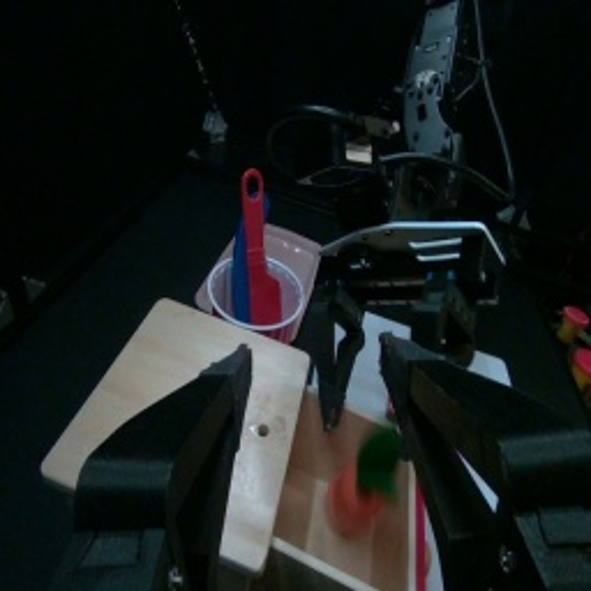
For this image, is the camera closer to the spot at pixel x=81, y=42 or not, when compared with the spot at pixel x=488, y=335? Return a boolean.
True

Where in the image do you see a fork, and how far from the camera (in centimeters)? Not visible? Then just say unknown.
unknown

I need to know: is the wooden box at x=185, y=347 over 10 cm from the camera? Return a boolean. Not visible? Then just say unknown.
True.

